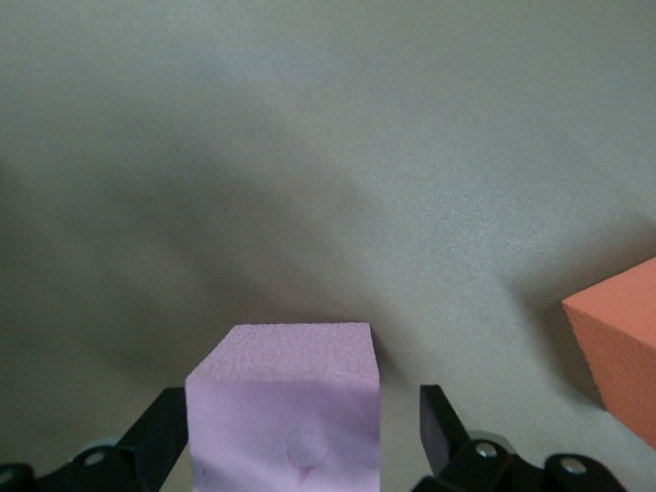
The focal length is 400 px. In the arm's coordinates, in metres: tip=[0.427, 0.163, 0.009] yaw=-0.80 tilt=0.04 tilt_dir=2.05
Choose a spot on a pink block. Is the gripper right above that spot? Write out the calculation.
Pink block: at (283, 399)
Where the gripper would land: (304, 391)
Offset right in the picture ≈ -0.001 m
Offset up in the picture ≈ 0.020 m, after correcting for the viewing angle (in raw pixels, the point is below the landing spot)
Picture right, in the arm's axes = (cos(yaw), sin(yaw)) = (cos(-0.80), sin(-0.80)) = (0.697, -0.717)
Picture up, in the arm's axes = (-sin(yaw), cos(yaw)) = (0.717, 0.697)
Move = offset right · picture right + offset up · picture up = -0.001 · (0.697, -0.717) + 0.020 · (0.717, 0.697) = (0.014, 0.015) m
Goal = tip + move = (0.427, 0.163) + (0.014, 0.015) = (0.441, 0.178) m
Length of the move = √(0.014² + 0.015²) = 0.021 m
Lined up (within 0.02 m)? 0.021 ≥ 0.02, so no
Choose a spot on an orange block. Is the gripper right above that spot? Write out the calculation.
Orange block: at (611, 315)
Where the gripper would land: (304, 391)
Offset right in the picture ≈ 0.115 m
Offset up in the picture ≈ 0.034 m
Picture right, in the arm's axes = (cos(yaw), sin(yaw)) = (cos(-0.80), sin(-0.80)) = (0.697, -0.717)
Picture up, in the arm's axes = (-sin(yaw), cos(yaw)) = (0.717, 0.697)
Move = offset right · picture right + offset up · picture up = 0.115 · (0.697, -0.717) + 0.034 · (0.717, 0.697) = (0.105, -0.059) m
Goal = tip + move = (0.427, 0.163) + (0.105, -0.059) = (0.532, 0.104) m
Length of the move = √(0.105² + (-0.059)²) = 0.120 m
Lined up (within 0.02 m)? 0.120 ≥ 0.02, so no
